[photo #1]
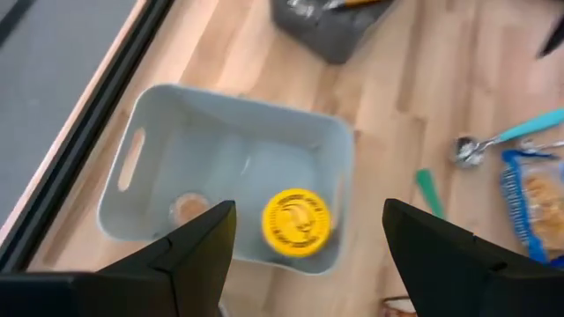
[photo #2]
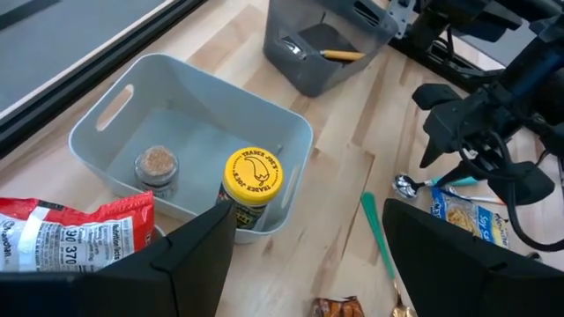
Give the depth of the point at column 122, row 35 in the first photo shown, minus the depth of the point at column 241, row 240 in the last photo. 54 mm
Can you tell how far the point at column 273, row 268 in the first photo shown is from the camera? 297 mm
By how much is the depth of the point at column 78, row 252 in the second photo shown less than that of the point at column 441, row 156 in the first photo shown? 166 mm
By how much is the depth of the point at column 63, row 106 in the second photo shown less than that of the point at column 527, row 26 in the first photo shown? 107 mm
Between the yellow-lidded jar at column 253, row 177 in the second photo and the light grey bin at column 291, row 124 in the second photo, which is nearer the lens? the yellow-lidded jar
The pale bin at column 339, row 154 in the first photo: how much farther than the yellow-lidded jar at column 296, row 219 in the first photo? 74 mm
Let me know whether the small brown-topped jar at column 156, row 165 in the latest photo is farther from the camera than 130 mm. yes
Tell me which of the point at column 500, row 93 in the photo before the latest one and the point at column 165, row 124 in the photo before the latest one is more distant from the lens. the point at column 500, row 93 in the photo before the latest one
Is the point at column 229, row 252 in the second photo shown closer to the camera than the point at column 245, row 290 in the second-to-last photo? yes
